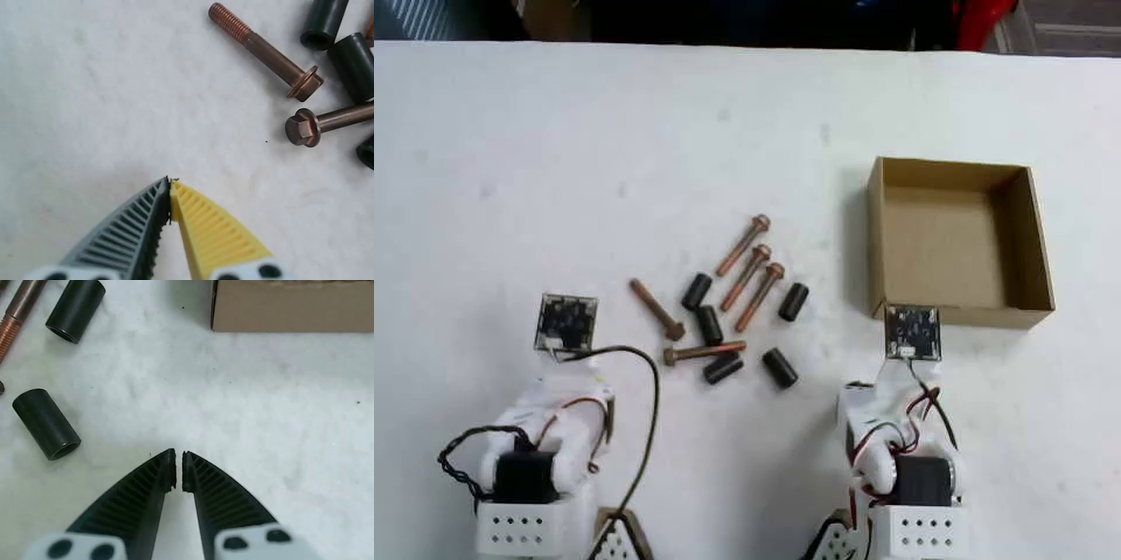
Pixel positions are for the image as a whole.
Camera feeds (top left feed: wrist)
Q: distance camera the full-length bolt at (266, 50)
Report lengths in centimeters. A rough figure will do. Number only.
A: 15
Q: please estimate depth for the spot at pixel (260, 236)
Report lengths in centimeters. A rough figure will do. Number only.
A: 14
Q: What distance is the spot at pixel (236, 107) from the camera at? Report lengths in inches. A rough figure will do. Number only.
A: 6
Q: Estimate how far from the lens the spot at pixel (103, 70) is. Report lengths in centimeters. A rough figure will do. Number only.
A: 17
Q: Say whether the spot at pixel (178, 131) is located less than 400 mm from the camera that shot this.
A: Yes
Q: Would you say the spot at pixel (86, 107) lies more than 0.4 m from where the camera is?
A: No
